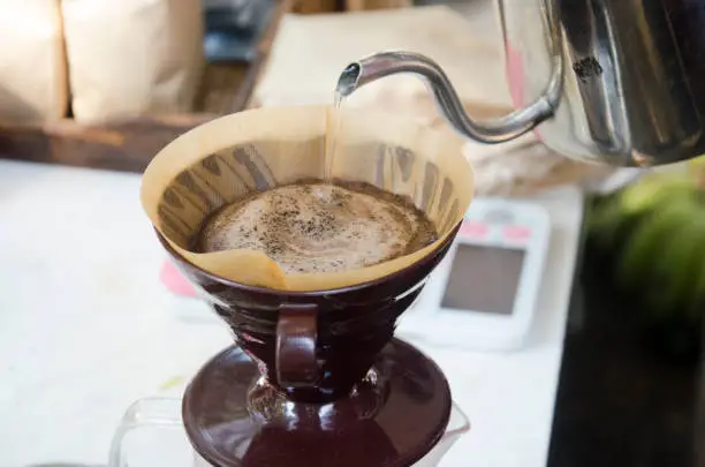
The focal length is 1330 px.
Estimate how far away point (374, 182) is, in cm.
52.4
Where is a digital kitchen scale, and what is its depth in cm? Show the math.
Position in the image: (492, 275)
Endpoints: (432, 344), (561, 191)
Apparent size = sqrt((561 - 432)^2 + (344 - 191)^2) = 200 px
True size: about 10.3 cm
Distance from the camera = focal length * true size / apparent size = 1330 * 10.3 / 200 = 68.5 cm
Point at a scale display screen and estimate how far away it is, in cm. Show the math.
Position in the image: (484, 279)
Endpoints: (442, 298), (523, 261)
Apparent size = sqrt((523 - 442)^2 + (298 - 261)^2) = 89 px
True size: about 4.6 cm
Distance from the camera = focal length * true size / apparent size = 1330 * 4.6 / 89 = 68.7 cm
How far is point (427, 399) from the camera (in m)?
0.516
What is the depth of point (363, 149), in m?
0.522
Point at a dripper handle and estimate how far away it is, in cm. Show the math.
Position in the image: (296, 345)
Endpoints: (296, 386), (297, 304)
Apparent size = sqrt((297 - 296)^2 + (386 - 304)^2) = 82 px
True size: about 2.7 cm
Distance from the camera = focal length * true size / apparent size = 1330 * 2.7 / 82 = 43.8 cm
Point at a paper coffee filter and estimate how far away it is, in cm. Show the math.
Position in the image: (294, 159)
Endpoints: (142, 194), (469, 166)
Apparent size = sqrt((469 - 142)^2 + (194 - 166)^2) = 328 px
True size: about 12.6 cm
Distance from the camera = focal length * true size / apparent size = 1330 * 12.6 / 328 = 51.1 cm
